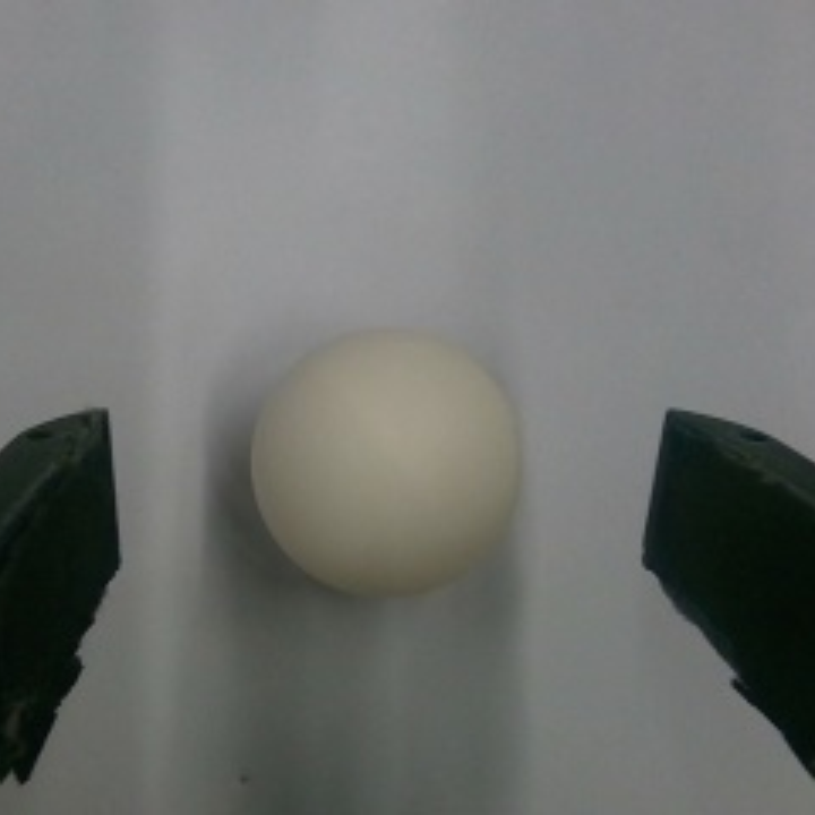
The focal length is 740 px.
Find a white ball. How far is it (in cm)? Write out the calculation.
Pixel: (385, 432)
Opposite edges: (252, 461), (517, 461)
Size in the image = 517 - 252 = 265 px
Actual size ≈ 3.7 cm
Distance = focal length · actual size / size in the image = 740 · 3.7 / 265 = 10.3 cm
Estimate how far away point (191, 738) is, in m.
0.13
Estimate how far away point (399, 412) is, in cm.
9.4
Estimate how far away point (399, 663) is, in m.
0.13
